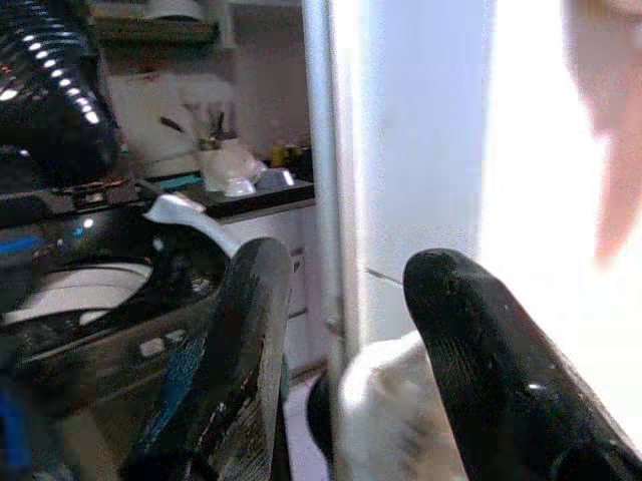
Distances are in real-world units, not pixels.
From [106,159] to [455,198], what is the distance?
1.767ft

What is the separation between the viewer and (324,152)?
37.1cm

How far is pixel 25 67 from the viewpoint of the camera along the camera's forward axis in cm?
52.7

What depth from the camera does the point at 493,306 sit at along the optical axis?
71mm

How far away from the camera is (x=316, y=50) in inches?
13.51

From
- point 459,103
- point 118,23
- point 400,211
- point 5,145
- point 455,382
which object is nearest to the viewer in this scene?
point 455,382

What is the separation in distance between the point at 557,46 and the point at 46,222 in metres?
0.667

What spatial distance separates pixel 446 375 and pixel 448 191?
0.225 meters

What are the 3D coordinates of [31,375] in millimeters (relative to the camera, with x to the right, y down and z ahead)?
(-223, 110, 309)

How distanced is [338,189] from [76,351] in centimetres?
25.8

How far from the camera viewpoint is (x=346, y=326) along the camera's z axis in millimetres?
412

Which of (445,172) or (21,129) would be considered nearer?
(445,172)

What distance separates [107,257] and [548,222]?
0.623 m

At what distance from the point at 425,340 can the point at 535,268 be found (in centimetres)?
28.5

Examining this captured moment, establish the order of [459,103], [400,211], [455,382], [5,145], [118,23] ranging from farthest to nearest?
[118,23] → [5,145] → [400,211] → [459,103] → [455,382]

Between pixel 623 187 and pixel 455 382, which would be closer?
pixel 455 382

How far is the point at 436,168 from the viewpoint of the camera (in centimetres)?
29.2

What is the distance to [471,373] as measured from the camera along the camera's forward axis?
7.0 centimetres

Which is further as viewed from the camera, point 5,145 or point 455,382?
point 5,145

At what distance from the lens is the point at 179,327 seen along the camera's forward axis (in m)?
0.377

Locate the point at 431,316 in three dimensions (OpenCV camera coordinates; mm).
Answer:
(25, 18, 89)

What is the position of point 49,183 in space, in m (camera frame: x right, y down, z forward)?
(-0.393, -0.072, 0.584)

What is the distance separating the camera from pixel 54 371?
1.044 ft
